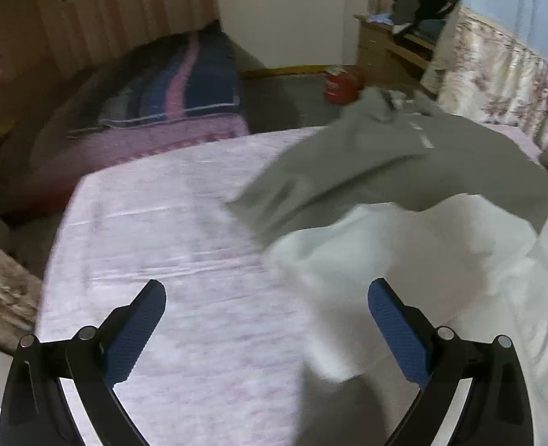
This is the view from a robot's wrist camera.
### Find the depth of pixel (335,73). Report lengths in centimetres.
162.1 cm

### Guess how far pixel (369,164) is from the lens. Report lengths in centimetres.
23.6 cm

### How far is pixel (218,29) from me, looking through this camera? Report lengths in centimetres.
180.0 cm

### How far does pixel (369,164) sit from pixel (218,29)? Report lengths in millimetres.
2459 mm

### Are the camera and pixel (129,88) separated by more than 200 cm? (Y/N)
N

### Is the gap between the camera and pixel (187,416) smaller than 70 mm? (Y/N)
N

